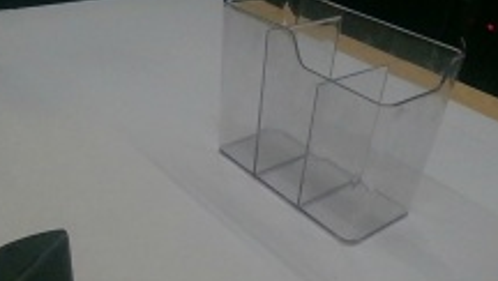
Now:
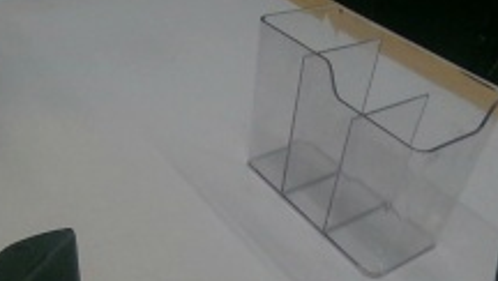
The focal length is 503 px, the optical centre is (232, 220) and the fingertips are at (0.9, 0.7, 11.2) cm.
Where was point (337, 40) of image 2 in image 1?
[299, 22]
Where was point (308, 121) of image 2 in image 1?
[275, 104]
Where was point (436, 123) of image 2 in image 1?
[401, 84]
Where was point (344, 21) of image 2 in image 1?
[304, 4]
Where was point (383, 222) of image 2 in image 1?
[355, 194]
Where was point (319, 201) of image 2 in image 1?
[291, 179]
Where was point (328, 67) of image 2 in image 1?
[292, 38]
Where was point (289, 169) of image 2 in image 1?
[259, 153]
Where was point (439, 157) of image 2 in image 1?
[405, 112]
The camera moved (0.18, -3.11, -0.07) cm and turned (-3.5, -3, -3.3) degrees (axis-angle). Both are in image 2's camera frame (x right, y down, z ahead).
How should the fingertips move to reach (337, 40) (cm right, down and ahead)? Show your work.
In image 1: (299, 22)
Lens distortion: small
Without the rotation = (299, 22) rotated by (3.5, 3, 3.3) degrees = (341, -11)
Shift in y = -11 - 40 = -51 px
Pixels from centre = -11 - 220 = -231 px
Depth = (focal length * move down - pixels from centre * move ahead) / shift = (503 * (-3.11) - (-231) * (-0.07)) / (-51) = (-1564.33 - 16.17) / (-51) = -1580.5 / (-51) = 31.0 cm
Right of the camera = (x - centre x) * depth / focal length = (337 - 232) * 31.0 / 503 = 6.5 cm
Down from the camera = (y - centre y) * depth / focal length = (40 - 220) * 31.0 / 503 = -11.1 cm
From the fingertips = (right, down, depth) - fingertips = (6.5, -11.1, 31.0) - (0.9, 0.7, 11.2) = (5.6, -11.8, 19.8) cm
Between the fingers? no
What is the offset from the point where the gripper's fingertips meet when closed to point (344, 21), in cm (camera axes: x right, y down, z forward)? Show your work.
In image 1: (304, 4)
Lens distortion: small
Without the rotation = (304, 4) rotated by (3.5, 3, 3.3) degrees = (347, -30)
Shift in y = -30 - 21 = -51 px
Pixels from centre = -30 - 220 = -250 px
Depth = (focal length * move down - pixels from centre * move ahead) / shift = (503 * (-3.11) - (-250) * (-0.07)) / (-51) = (-1564.33 - 17.5) / (-51) = -1581.83 / (-51) = 31.0 cm
Right of the camera = (x - centre x) * depth / focal length = (344 - 232) * 31.0 / 503 = 6.9 cm
Down from the camera = (y - centre y) * depth / focal length = (21 - 220) * 31.0 / 503 = -12.3 cm
From the fingertips = (right, down, depth) - fingertips = (6.9, -12.3, 31.0) - (0.9, 0.7, 11.2) = (6.0, -13.0, 19.8) cm
Between the fingers? no
